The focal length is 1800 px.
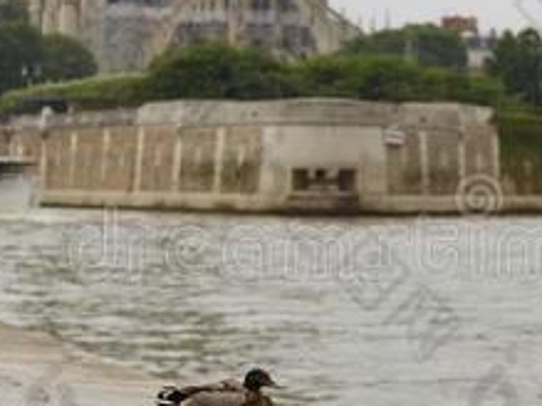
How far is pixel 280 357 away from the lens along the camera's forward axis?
712 inches

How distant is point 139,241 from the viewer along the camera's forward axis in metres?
48.7

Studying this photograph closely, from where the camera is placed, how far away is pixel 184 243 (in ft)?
155

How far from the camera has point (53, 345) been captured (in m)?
16.0

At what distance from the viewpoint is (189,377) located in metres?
15.8

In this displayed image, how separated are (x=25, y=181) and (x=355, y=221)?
590 inches

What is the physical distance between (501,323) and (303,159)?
166ft

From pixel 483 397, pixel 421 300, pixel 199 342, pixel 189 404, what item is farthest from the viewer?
pixel 421 300

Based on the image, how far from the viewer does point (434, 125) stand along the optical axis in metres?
78.2

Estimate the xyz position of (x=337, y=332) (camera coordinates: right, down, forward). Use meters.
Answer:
(0.80, 1.55, 21.35)

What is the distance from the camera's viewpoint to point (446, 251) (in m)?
45.4

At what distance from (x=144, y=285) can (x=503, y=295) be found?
5.93 meters

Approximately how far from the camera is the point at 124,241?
4912 centimetres

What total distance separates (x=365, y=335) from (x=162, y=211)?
5778 centimetres

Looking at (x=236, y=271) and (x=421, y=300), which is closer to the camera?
(x=421, y=300)

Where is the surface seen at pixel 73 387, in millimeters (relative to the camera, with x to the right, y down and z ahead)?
(-1286, 1200, 11730)

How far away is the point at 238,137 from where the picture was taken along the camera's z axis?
249 feet

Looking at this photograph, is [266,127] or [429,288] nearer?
[429,288]

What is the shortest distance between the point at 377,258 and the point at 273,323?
1830 centimetres

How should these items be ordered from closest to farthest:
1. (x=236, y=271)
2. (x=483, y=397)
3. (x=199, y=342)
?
(x=483, y=397) < (x=199, y=342) < (x=236, y=271)

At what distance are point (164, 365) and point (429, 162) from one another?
61049 millimetres

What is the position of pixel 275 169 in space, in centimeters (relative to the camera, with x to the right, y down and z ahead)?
(21, -137, 7395)
